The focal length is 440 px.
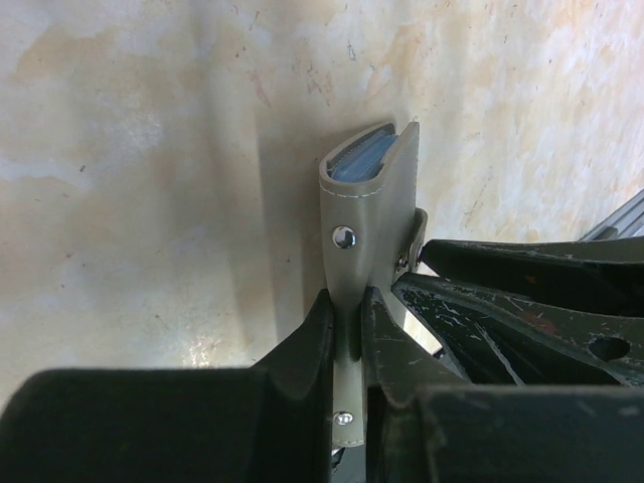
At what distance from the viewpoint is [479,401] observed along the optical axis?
0.124 ft

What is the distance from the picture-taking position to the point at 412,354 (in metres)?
0.09

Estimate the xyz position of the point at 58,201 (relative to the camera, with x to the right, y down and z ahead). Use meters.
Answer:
(-0.061, -0.009, 0.105)

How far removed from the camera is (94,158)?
107 mm

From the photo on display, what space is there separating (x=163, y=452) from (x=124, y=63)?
97mm

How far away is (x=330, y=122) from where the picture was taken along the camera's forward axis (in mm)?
152

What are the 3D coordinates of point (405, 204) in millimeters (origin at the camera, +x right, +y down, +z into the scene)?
(32, -14, 165)

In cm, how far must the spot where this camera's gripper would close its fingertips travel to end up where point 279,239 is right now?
3.2

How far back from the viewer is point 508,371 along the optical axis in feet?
0.47

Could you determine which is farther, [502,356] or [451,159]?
[451,159]

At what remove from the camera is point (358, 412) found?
0.15 m

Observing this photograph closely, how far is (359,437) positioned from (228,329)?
6.2cm

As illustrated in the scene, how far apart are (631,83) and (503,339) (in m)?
0.37

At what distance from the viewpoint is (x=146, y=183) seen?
11.7cm

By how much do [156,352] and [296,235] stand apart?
59mm

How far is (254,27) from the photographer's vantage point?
0.401 feet

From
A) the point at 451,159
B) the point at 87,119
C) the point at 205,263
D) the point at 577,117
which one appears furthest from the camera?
the point at 577,117

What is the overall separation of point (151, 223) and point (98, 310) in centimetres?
2.7

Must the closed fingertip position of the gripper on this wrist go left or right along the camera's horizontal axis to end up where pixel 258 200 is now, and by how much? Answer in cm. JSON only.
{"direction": "left", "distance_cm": 3.1}

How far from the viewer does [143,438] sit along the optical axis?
0.03 m

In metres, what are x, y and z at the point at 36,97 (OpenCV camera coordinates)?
(-0.060, -0.031, 0.095)

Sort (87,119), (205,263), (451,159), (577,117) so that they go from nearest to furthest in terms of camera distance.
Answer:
(87,119) < (205,263) < (451,159) < (577,117)

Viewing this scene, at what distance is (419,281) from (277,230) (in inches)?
2.17

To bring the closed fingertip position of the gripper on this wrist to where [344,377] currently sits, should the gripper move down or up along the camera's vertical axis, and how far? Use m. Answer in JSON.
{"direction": "down", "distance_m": 0.026}

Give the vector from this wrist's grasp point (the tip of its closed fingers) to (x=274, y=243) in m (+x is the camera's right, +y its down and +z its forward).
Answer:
(-0.027, -0.019, 0.004)

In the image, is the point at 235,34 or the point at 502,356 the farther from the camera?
the point at 502,356

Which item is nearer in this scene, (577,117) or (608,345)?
(608,345)
